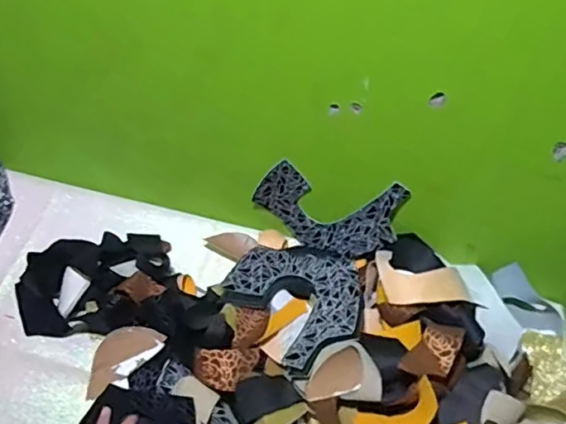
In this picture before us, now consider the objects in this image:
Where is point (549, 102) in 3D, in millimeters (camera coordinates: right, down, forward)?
(324, -134, 699)

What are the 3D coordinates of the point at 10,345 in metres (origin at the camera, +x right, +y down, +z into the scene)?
(-0.355, 0.173, 0.706)

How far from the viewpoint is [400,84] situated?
0.73 metres

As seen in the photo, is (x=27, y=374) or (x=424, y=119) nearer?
(x=27, y=374)

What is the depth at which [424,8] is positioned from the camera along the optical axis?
2.173ft

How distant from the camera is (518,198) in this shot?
77.0cm

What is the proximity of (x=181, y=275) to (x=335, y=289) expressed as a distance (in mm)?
214

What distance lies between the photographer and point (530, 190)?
76.0cm

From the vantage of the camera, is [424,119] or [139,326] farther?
[424,119]

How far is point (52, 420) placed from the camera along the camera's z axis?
66.0cm

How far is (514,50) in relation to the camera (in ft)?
2.22

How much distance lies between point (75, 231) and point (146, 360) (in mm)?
264

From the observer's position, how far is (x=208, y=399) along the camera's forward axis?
625mm

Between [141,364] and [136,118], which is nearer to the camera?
[141,364]

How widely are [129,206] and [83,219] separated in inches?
2.84

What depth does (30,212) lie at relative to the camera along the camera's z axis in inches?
33.05

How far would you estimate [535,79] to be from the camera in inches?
27.09

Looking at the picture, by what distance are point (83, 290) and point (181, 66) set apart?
322 mm

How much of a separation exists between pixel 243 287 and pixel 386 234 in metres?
0.21

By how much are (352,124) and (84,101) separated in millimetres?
375

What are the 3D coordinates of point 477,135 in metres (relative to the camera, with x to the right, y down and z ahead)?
(0.255, -0.101, 0.749)
